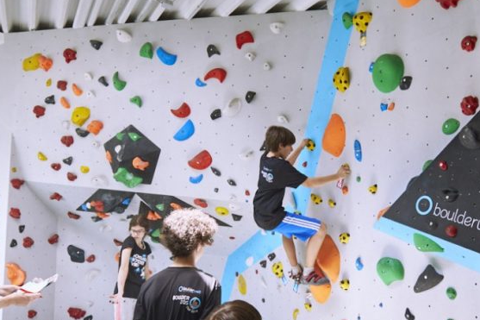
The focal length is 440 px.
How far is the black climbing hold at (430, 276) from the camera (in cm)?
243.4
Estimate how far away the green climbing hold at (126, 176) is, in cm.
417.2
